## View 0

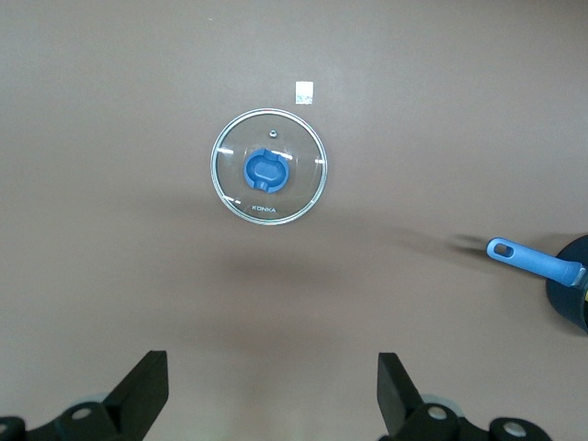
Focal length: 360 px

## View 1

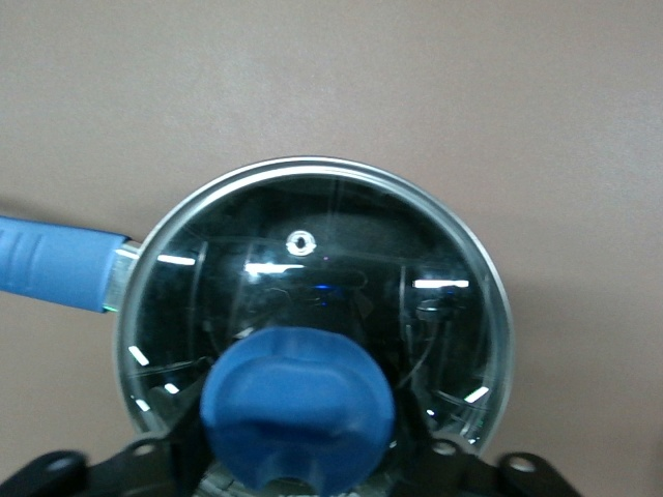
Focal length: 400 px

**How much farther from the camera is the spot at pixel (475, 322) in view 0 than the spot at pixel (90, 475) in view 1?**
48.7 cm

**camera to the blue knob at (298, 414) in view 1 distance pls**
12.0 cm

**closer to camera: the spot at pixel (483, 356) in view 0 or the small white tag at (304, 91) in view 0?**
the small white tag at (304, 91) in view 0

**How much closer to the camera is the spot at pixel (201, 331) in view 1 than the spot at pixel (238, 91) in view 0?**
32.2 cm

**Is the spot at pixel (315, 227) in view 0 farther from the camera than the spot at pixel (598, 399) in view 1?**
yes

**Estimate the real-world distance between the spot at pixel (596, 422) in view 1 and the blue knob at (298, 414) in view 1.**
23.8 cm

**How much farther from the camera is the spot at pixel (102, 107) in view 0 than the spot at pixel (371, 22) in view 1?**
27.3 cm

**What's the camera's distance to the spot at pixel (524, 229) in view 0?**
55.7 cm

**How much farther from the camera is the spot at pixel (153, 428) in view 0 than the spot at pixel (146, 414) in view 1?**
45.0 cm

